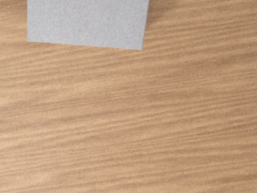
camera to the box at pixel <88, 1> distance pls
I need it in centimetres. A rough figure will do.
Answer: 35 cm
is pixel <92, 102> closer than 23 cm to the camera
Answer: no
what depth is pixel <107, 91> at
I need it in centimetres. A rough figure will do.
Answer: 45 cm
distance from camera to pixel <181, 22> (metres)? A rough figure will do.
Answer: 0.42 m
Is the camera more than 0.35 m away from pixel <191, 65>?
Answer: yes
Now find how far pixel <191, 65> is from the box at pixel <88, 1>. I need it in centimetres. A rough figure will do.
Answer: 16 cm
